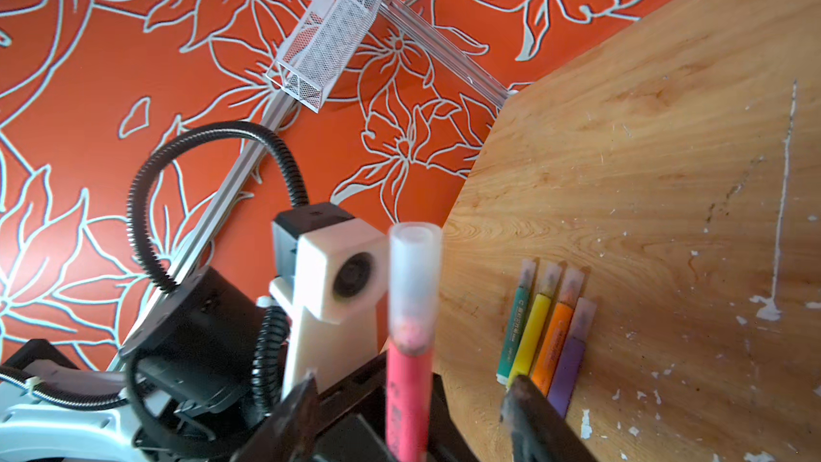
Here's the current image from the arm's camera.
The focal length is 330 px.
### With x increasing toward the image's left edge, which of the orange pen @ (567, 303) or the pink pen @ (416, 238) has the smaller x?
the orange pen

### From the camera's view, which of right or left makes the statement 'the yellow pen @ (548, 283) lies to the ___ of the pink pen @ (416, 238)' true?
right

### For someone behind the camera facing the same way, is the yellow pen @ (548, 283) on their left-hand side?
no

